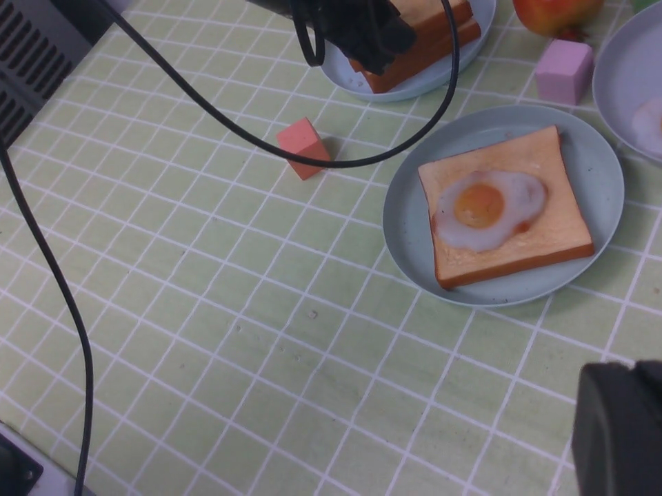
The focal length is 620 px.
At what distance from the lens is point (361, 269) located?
0.52 meters

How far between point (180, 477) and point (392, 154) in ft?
1.04

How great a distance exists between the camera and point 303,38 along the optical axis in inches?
19.10

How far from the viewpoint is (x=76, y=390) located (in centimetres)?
57.8

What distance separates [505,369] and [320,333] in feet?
0.50

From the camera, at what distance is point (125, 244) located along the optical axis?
0.65 metres

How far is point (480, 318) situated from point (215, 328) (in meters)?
0.23

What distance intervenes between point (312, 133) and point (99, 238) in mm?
262

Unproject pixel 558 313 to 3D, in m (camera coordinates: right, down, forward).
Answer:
(0.161, 0.046, 0.434)

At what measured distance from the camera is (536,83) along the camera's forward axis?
0.55m

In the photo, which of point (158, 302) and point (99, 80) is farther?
point (99, 80)

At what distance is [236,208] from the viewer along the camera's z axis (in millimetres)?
615

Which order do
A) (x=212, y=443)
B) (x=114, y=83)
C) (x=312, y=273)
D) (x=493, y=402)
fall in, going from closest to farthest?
(x=493, y=402)
(x=212, y=443)
(x=312, y=273)
(x=114, y=83)

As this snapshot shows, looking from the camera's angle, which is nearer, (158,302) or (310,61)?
(310,61)

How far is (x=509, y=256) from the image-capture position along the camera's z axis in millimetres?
447

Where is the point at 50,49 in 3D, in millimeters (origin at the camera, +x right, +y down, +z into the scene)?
(-439, -312, 1030)

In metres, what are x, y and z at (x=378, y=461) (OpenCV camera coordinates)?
(0.033, 0.149, 0.432)

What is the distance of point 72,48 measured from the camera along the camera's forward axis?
1056 mm

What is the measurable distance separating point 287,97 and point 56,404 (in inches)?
14.54

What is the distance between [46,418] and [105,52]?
0.50m

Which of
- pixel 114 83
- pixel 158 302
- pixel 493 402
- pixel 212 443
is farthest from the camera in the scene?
pixel 114 83

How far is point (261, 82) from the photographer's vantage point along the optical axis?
0.70 meters

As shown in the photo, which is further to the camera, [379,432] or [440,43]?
[440,43]
